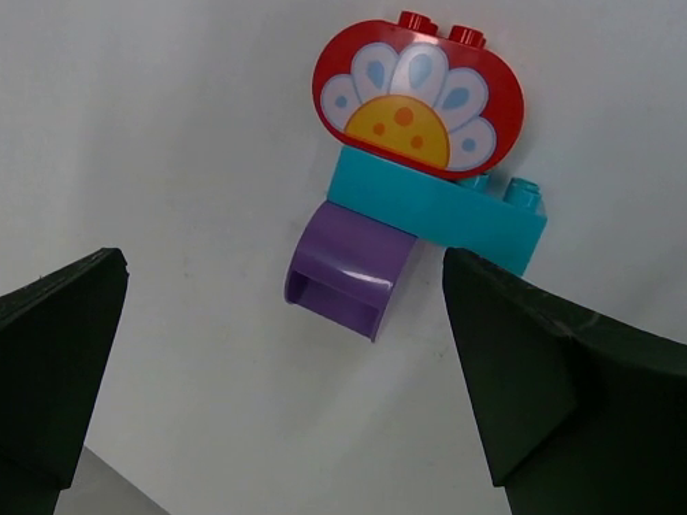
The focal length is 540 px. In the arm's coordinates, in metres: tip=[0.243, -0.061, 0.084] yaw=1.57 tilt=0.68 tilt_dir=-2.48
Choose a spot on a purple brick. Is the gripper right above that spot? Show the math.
Purple brick: at (349, 263)
Where the gripper would land: (311, 233)
Offset right in the image ≈ 0.013 m
Offset up in the image ≈ -0.008 m
Image right, in the arm's axes = (cos(yaw), sin(yaw)) = (cos(1.57), sin(1.57)) = (0.001, 1.000)
Image up, in the arm's axes = (-sin(yaw), cos(yaw)) = (-1.000, 0.001)
Move = offset right × image right + offset up × image up = 0.013 × (0.001, 1.000) + (-0.008) × (-1.000, 0.001) = (0.008, 0.013) m
New position = tip + move = (0.243, -0.061) + (0.008, 0.013) = (0.251, -0.048) m
Distance to move = √(0.008² + 0.013²) = 0.015 m
Lined up (within 0.02 m)? 0.015 < 0.02, so yes
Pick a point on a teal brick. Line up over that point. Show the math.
Teal brick: at (441, 208)
Where the gripper would land: (311, 233)
Offset right in the image ≈ 0.036 m
Offset up in the image ≈ 0.009 m
Image right, in the arm's axes = (cos(yaw), sin(yaw)) = (cos(1.57), sin(1.57)) = (0.001, 1.000)
Image up, in the arm's axes = (-sin(yaw), cos(yaw)) = (-1.000, 0.001)
Move = offset right × image right + offset up × image up = 0.036 × (0.001, 1.000) + 0.009 × (-1.000, 0.001) = (-0.009, 0.036) m
New position = tip + move = (0.243, -0.061) + (-0.009, 0.036) = (0.234, -0.025) m
Distance to move = √((-0.009)² + 0.036²) = 0.037 m
Lined up already (within 0.02 m)? 0.037 ≥ 0.02, so no
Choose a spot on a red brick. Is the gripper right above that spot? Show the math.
Red brick: at (418, 99)
Where the gripper would land: (311, 233)
Offset right in the image ≈ 0.026 m
Offset up in the image ≈ 0.040 m
Image right, in the arm's axes = (cos(yaw), sin(yaw)) = (cos(1.57), sin(1.57)) = (0.001, 1.000)
Image up, in the arm's axes = (-sin(yaw), cos(yaw)) = (-1.000, 0.001)
Move = offset right × image right + offset up × image up = 0.026 × (0.001, 1.000) + 0.040 × (-1.000, 0.001) = (-0.040, 0.026) m
New position = tip + move = (0.243, -0.061) + (-0.040, 0.026) = (0.203, -0.035) m
Distance to move = √((-0.040)² + 0.026²) = 0.048 m
Lined up (within 0.02 m)? 0.048 ≥ 0.02, so no
